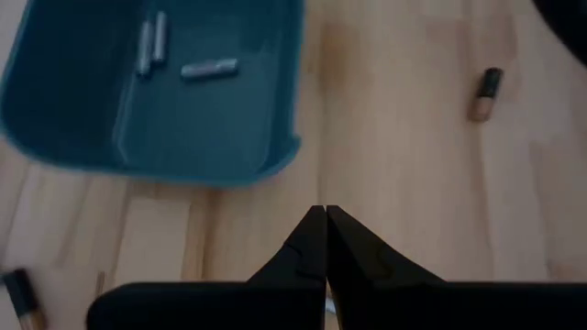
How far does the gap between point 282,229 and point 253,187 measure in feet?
0.122

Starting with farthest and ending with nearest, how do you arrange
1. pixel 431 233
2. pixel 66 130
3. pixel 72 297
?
pixel 431 233, pixel 72 297, pixel 66 130

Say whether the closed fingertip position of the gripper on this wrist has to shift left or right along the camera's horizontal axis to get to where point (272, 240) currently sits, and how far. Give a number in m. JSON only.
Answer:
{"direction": "left", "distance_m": 0.026}

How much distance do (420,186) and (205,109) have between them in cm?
17.7

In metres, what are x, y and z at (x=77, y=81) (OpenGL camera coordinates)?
(-0.135, 0.054, -0.182)

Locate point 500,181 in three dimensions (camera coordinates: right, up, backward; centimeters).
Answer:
(16.9, -1.1, -24.3)

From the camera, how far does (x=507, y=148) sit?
251 millimetres

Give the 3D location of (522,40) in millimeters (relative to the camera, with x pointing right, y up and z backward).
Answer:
(215, 121, -279)

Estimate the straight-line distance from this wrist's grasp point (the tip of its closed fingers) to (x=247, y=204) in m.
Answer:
0.116

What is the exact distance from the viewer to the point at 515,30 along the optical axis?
0.921 ft

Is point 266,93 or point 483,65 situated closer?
point 266,93

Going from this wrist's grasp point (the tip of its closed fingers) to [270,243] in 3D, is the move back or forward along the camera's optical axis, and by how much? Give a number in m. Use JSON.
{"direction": "forward", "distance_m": 0.102}

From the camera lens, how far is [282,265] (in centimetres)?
6.3

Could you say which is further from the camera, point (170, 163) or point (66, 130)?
point (170, 163)

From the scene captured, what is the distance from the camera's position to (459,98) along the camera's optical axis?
0.257 metres

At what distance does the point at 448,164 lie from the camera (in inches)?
9.50

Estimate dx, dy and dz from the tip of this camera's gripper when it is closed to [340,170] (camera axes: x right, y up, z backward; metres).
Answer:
(0.025, 0.017, -0.120)

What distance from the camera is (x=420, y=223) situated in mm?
227

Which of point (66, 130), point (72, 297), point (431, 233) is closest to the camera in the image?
point (66, 130)

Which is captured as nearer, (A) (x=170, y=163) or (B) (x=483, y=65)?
(A) (x=170, y=163)

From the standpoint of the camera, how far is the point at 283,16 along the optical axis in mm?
249

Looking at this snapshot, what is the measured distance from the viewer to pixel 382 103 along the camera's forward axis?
0.810 feet

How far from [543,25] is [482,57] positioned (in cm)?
8.1

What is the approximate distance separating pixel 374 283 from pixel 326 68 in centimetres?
21.9

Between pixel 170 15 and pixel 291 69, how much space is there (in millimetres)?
124

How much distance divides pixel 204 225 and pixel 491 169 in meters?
0.233

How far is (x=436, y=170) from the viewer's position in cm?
23.9
